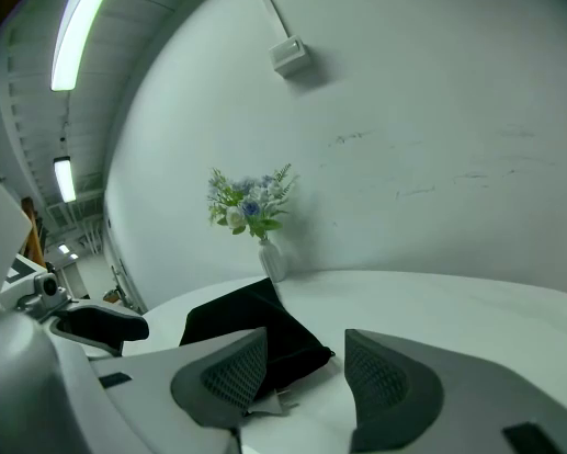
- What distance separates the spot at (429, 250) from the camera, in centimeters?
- Approximately 30.7 centimeters.
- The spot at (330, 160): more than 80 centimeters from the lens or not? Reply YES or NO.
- NO.
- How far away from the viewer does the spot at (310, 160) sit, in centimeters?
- Approximately 40.8 centimeters.
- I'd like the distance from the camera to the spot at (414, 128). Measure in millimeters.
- Approximately 276 millimeters.
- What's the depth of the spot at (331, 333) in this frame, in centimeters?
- Approximately 22.1 centimeters.
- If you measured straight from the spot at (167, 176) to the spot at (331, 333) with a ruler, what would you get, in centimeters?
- Approximately 92.8 centimeters.
